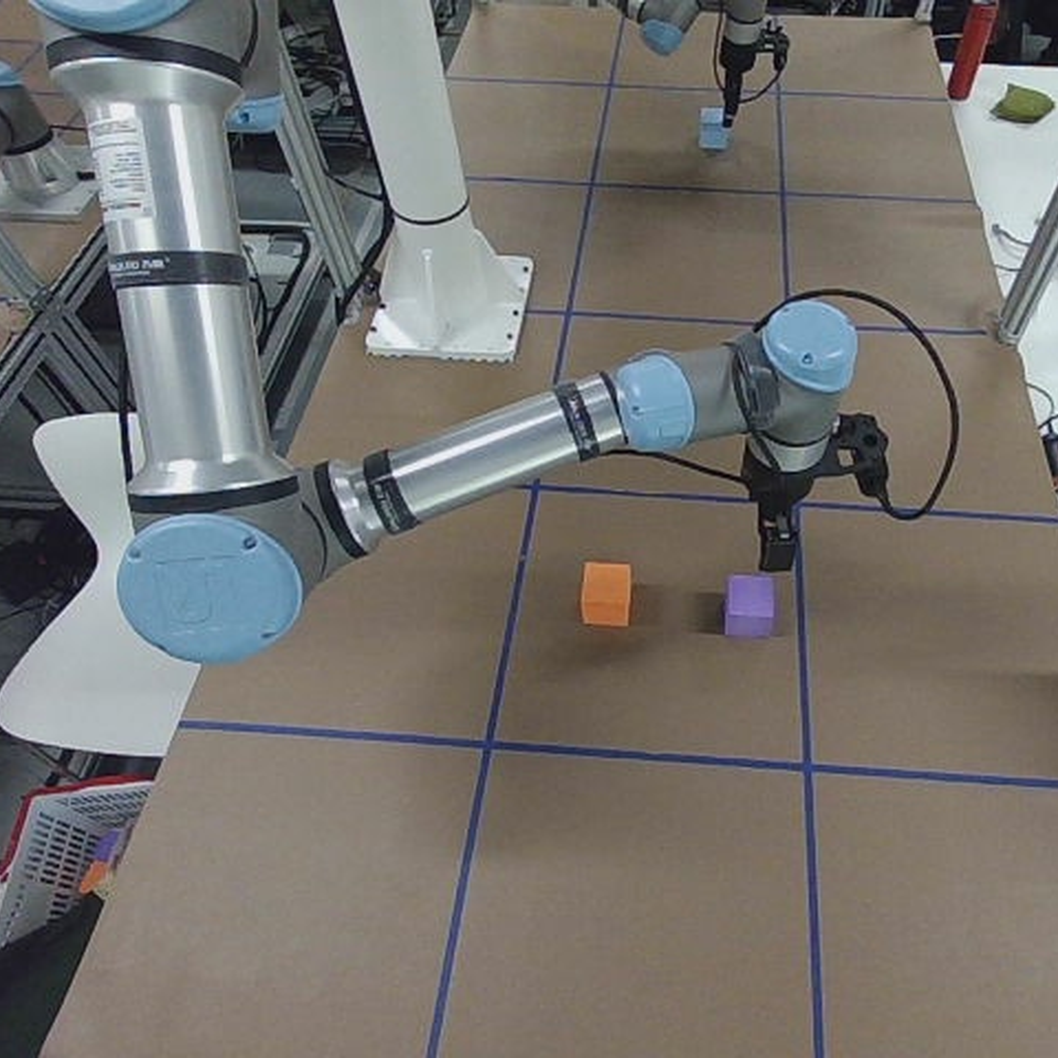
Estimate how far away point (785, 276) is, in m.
1.548
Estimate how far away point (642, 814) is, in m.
0.972
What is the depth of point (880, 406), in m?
1.353
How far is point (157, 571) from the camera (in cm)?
56.1
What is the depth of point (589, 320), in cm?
146.7
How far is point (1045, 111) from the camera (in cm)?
206.1
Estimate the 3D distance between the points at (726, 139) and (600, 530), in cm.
104.1
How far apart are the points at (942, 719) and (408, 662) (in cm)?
69.9
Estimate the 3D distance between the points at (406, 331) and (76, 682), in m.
0.878
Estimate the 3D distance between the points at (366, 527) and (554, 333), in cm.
79.0
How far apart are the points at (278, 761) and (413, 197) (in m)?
0.821
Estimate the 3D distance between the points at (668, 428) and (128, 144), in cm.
41.2
